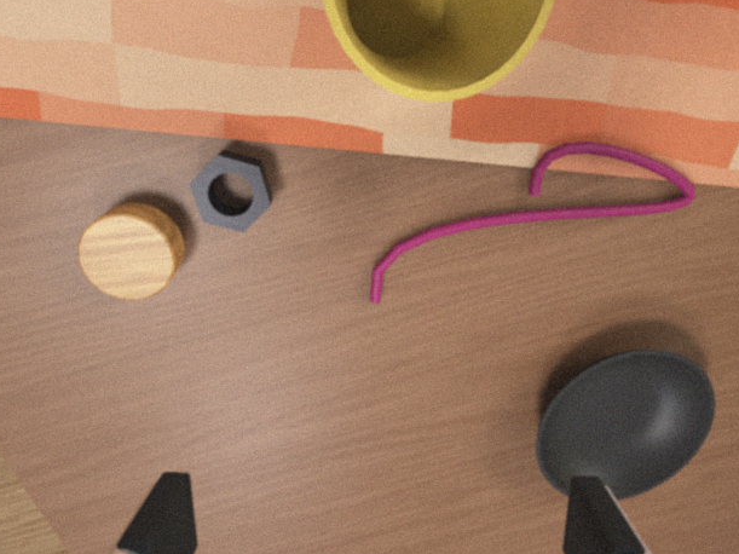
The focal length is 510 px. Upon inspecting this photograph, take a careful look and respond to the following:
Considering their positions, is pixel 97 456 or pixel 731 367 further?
pixel 731 367

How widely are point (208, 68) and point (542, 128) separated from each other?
0.526 feet

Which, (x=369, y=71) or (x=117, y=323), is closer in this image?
(x=369, y=71)

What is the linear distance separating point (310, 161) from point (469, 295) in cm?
11.5

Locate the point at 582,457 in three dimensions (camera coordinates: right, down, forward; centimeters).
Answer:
(13.9, 11.8, 33.2)

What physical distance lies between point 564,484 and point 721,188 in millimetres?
197

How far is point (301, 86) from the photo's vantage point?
0.232 metres

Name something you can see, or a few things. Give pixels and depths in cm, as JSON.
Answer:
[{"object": "cup", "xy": [437, 33], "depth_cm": 22.4}, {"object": "cylinder", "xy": [131, 250], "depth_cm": 23.3}, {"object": "nut", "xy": [219, 208], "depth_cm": 23.9}, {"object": "bowl", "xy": [625, 421], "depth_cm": 32.8}]

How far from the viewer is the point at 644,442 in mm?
332

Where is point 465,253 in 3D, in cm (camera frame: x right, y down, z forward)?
(5.2, -1.3, 27.4)

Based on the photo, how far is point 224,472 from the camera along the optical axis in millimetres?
313

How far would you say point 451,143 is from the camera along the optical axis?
0.818 feet

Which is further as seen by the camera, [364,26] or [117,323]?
[117,323]

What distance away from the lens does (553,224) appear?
274 millimetres

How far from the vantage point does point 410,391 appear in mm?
305

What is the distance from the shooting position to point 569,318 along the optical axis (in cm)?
29.8

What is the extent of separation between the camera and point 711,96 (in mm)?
254

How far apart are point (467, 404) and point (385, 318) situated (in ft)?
0.266
